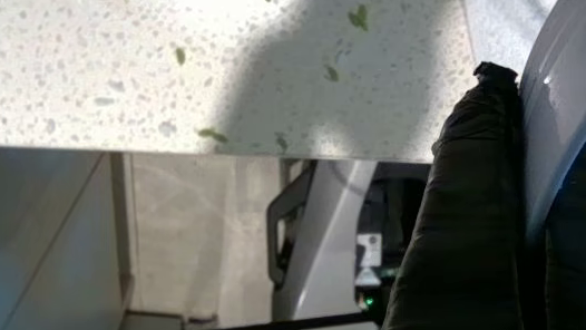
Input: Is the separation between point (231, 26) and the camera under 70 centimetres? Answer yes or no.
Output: Yes
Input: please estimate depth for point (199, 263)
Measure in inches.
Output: 62.2 inches
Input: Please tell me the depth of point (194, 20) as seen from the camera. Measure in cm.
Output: 38.4 centimetres
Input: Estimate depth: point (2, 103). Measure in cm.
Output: 40.8 centimetres
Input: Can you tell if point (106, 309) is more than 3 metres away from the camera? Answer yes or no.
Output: No
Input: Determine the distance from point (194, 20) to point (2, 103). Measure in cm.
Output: 10.9 centimetres
